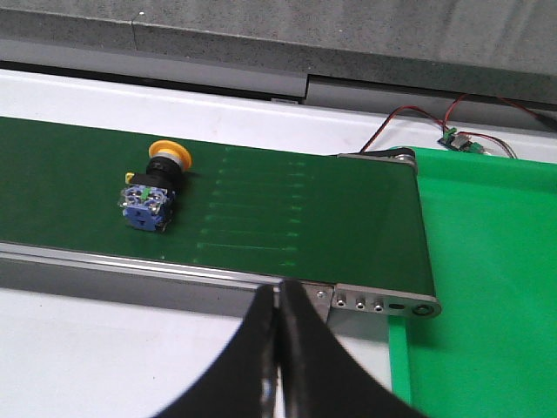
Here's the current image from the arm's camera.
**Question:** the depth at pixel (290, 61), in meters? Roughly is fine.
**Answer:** About 0.54 meters.

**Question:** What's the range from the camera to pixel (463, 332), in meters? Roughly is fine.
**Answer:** About 0.38 meters.

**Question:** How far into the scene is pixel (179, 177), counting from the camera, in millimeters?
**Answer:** About 378 millimeters.

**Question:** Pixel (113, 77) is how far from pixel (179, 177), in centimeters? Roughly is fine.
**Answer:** About 32 centimeters.

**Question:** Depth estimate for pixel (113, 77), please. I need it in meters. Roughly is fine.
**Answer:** About 0.61 meters.

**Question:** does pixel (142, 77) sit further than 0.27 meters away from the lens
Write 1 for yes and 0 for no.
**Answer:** 1

